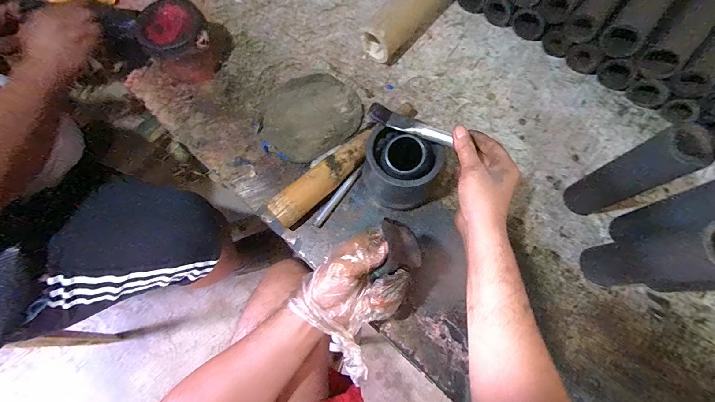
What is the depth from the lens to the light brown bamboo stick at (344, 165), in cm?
50.1
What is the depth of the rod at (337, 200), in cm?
50.2
